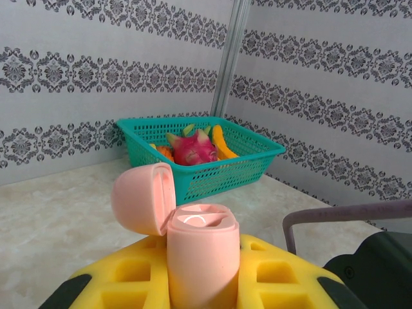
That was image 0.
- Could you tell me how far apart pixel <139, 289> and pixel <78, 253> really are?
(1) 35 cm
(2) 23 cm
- (1)
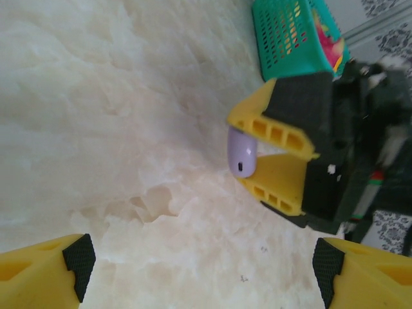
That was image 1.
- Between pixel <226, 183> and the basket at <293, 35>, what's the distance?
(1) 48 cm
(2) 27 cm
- (2)
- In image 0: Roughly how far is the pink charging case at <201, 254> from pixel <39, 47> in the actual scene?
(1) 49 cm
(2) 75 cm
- (1)
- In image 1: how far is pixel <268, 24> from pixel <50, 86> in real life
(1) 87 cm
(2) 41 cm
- (2)
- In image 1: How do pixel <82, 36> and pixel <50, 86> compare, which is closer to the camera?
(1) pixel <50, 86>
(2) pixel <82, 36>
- (1)
